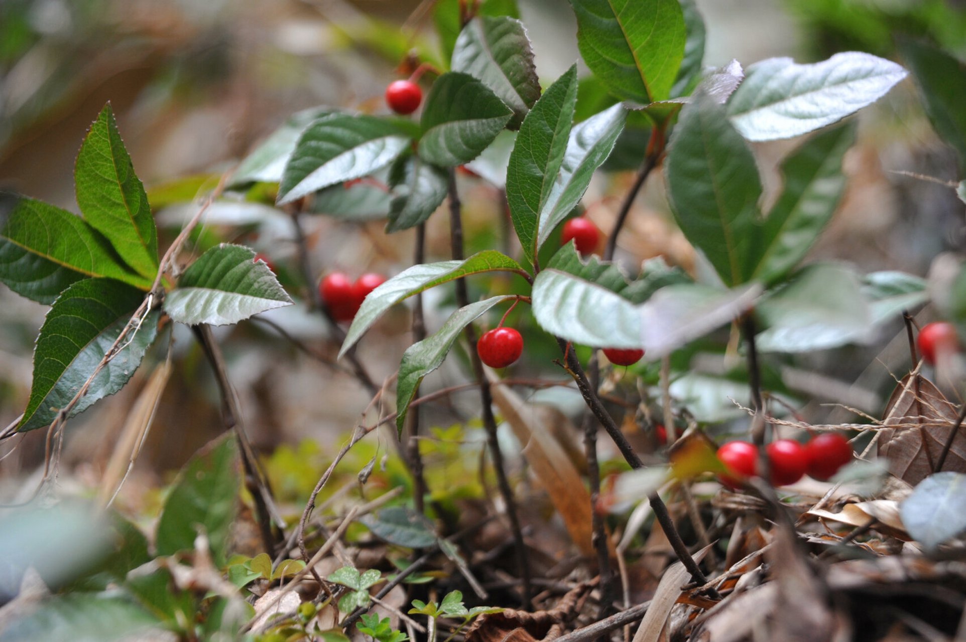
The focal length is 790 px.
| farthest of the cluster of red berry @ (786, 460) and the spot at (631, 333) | the cluster of red berry @ (786, 460) |
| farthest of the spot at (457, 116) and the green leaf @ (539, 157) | the spot at (457, 116) |
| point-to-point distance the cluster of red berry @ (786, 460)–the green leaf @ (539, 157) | 6.8 centimeters |
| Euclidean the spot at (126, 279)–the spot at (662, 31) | 12.1 centimeters |
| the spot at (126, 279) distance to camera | 16.6 centimeters |
